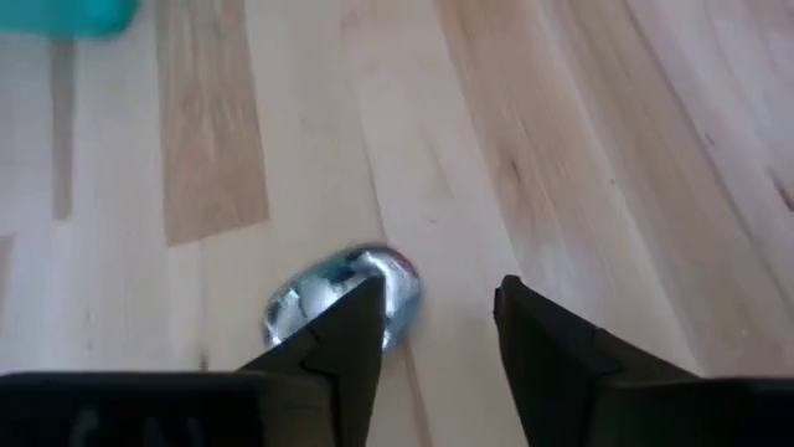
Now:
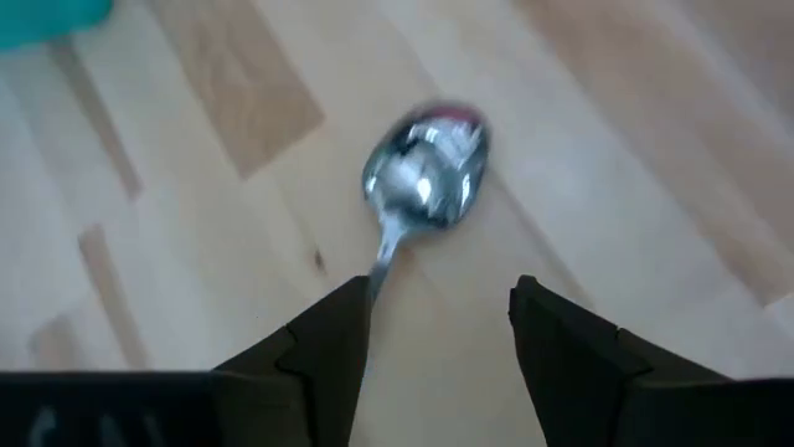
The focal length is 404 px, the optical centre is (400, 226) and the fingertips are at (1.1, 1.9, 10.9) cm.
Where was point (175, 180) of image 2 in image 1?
[105, 220]
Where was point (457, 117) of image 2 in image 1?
[400, 261]
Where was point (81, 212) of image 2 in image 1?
[4, 215]
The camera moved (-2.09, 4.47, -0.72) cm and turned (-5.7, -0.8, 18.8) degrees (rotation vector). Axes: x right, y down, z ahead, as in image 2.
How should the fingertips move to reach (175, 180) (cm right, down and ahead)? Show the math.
In image 1: (105, 220)
Lens distortion: small
Without the rotation = (105, 220) rotated by (5.7, 0.8, -18.8) degrees = (122, 274)
Parallax in y = 274 − 180 = 94 px
Pixels from centre = 274 − 226 = 48 px
Depth = (focal length × move down − pixels from centre × move ahead) ÷ parallax = (404 × 4.47 − 48 × (-0.72)) ÷ 94 = (1805.88 − (-34.56)) ÷ 94 = 1840.44 ÷ 94 = 19.6 cm
Right of the camera ≈ -11.1 cm
Down from the camera ≈ -2.2 cm
From the fingertips = (right, down, depth) − fingertips = (-11.1, -2.2, 19.6) − (1.1, 1.9, 10.9) = (-12.2, -4.1, 8.7) cm
Between the fingers? no
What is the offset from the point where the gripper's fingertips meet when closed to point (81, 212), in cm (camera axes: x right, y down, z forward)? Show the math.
In image 1: (4, 215)
Lens distortion: small
Without the rotation = (4, 215) rotated by (5.7, 0.8, -18.8) degrees = (29, 301)
Parallax in y = 301 − 212 = 89 px
Pixels from centre = 301 − 226 = 75 px
Depth = (focal length × move down − pixels from centre × move ahead) ÷ parallax = (404 × 4.47 − 75 × (-0.72)) ÷ 89 = (1805.88 − (-54)) ÷ 89 = 1859.88 ÷ 89 = 20.9 cm
Right of the camera ≈ -16.8 cm
Down from the camera ≈ -0.7 cm
From the fingertips = (right, down, depth) − fingertips = (-16.8, -0.7, 20.9) − (1.1, 1.9, 10.9) = (-17.9, -2.6, 10.0) cm
Between the fingers? no
